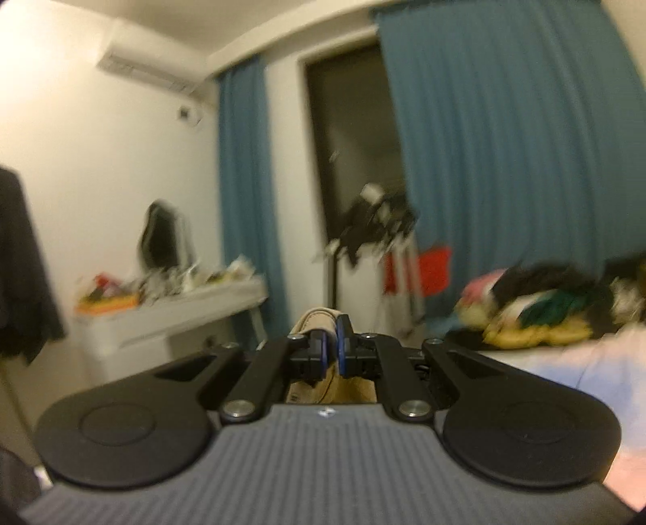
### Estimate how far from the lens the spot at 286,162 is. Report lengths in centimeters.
199.7 cm

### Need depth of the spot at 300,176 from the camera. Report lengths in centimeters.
195.7 cm

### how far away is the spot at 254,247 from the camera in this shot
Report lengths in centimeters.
203.8 cm

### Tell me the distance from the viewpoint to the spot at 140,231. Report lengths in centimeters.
145.7 cm

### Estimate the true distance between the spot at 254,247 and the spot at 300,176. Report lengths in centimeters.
58.3 cm

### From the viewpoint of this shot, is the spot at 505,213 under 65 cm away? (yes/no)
No

